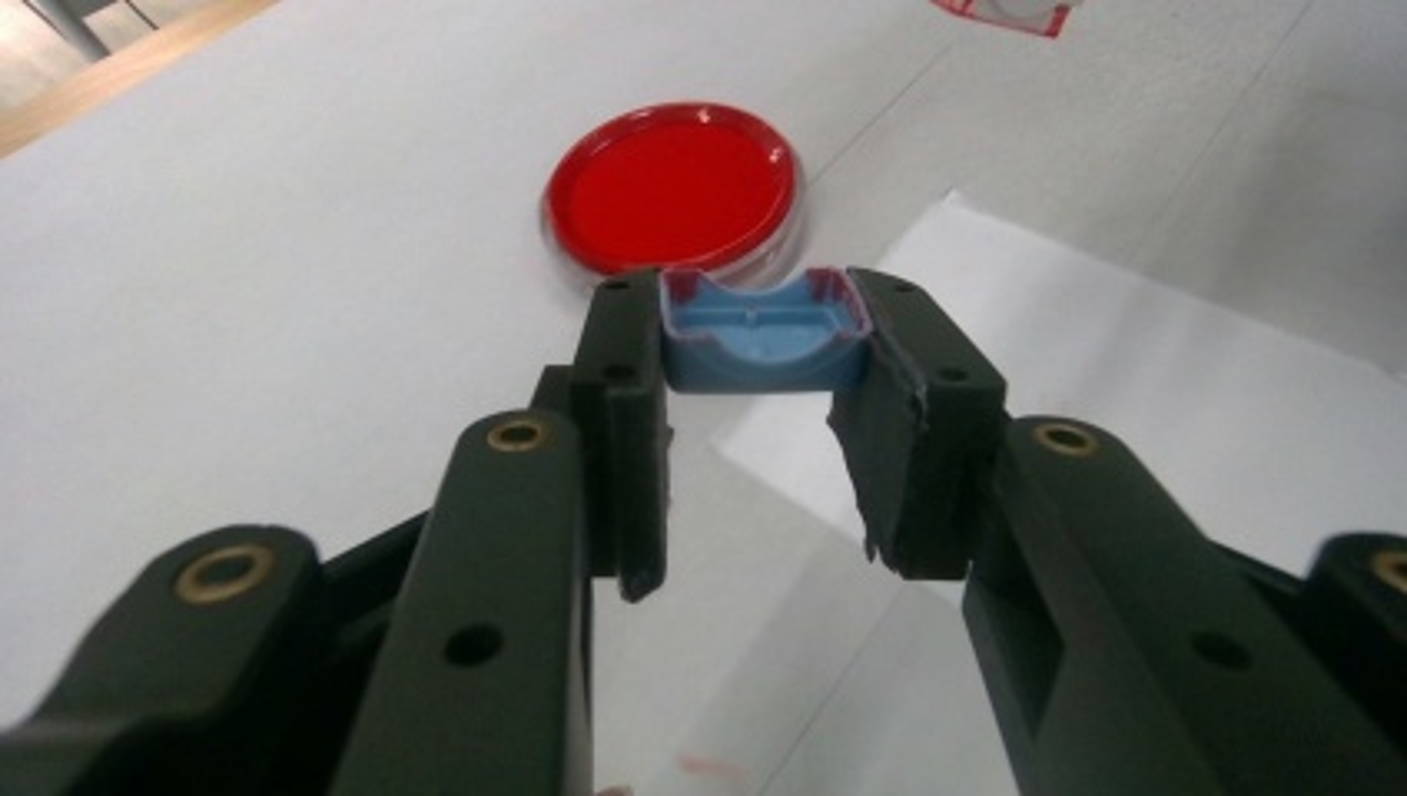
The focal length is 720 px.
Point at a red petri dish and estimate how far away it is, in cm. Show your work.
Position in the image: (671, 190)
Endpoints: (549, 189), (794, 189)
Apparent size = 794 - 549 = 245 px
Actual size ~ 7.4 cm
Distance from the camera = focal length * actual size / apparent size = 720 * 7.4 / 245 = 21.7 cm
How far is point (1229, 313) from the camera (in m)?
0.182
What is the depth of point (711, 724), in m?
0.143
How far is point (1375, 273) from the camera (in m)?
0.182
